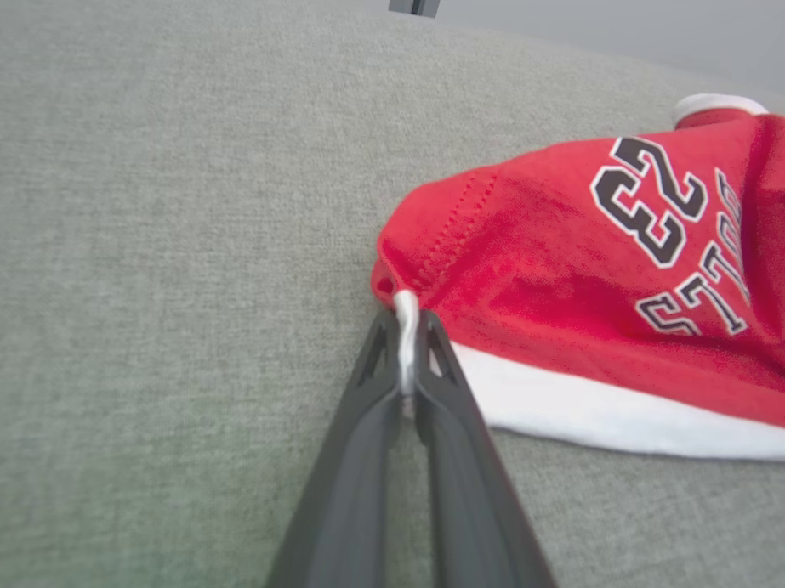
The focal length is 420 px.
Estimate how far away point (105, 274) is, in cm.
10.2
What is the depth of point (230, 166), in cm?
13.2
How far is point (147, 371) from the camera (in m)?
0.092
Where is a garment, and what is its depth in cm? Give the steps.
Pixel: (689, 281)
Opposite edges: (667, 132), (667, 453)
Apparent size = 453 - 132 = 321 px
Real size: about 9.4 cm
Distance = focal length * real size / apparent size = 420 * 9.4 / 321 = 12.3 cm
